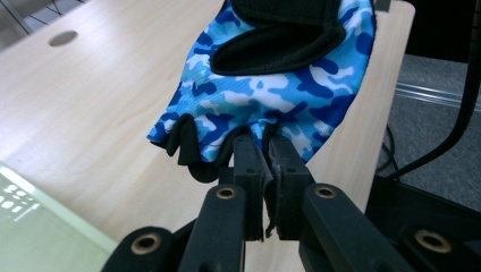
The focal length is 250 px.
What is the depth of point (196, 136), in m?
0.101
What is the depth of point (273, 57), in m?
0.104
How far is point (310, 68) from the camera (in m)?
0.101
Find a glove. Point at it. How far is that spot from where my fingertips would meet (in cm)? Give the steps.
Where the fingertips would meet: pixel (262, 150), depth: about 11.2 cm
Glove: pixel (276, 64), depth: about 10.0 cm
Ahead = object depth - fingertip depth = 10.0 - 11.2 = -1.2 cm
Right of the fingertips: about 0.4 cm
Down from the fingertips: about -3.6 cm
Straight-line distance = sqrt(ahead^2 + right^2 + down^2) = sqrt((-1.2)^2 + 0.4^2 + (-3.6)^2) = 3.8 cm
